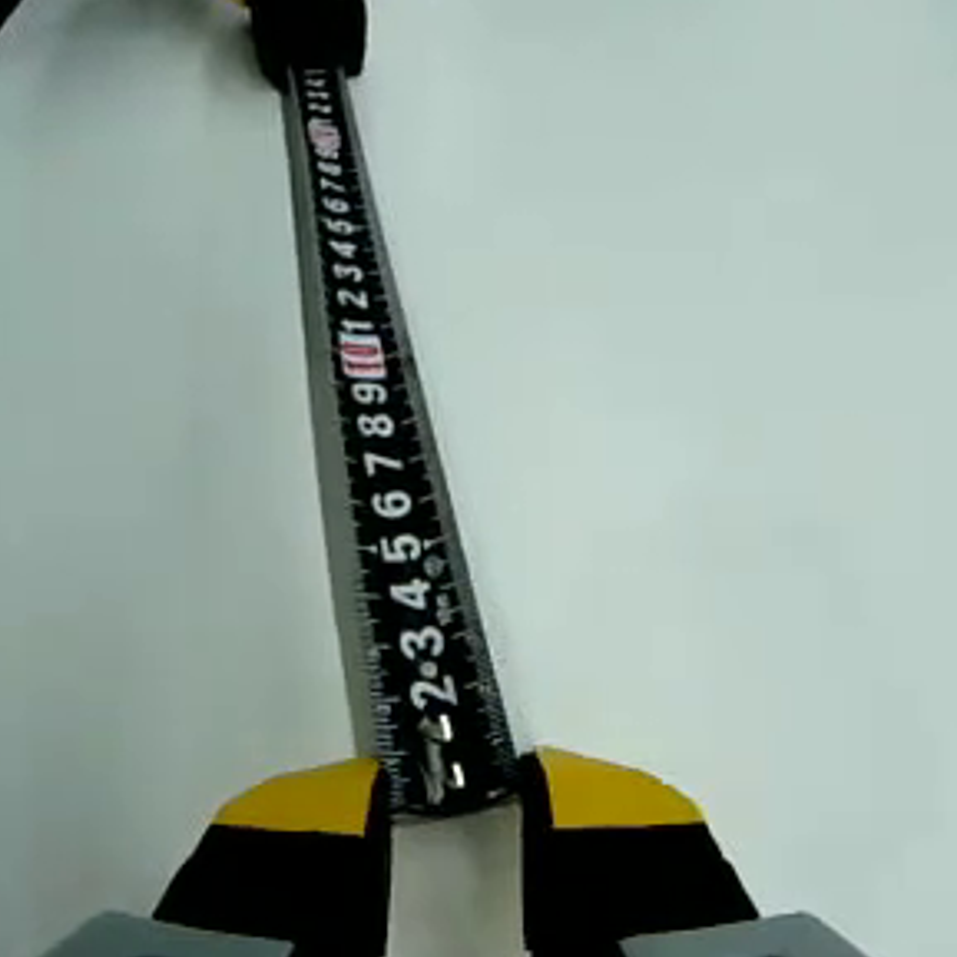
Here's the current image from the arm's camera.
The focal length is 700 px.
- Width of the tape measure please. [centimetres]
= 2.5
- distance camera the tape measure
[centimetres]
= 13.5
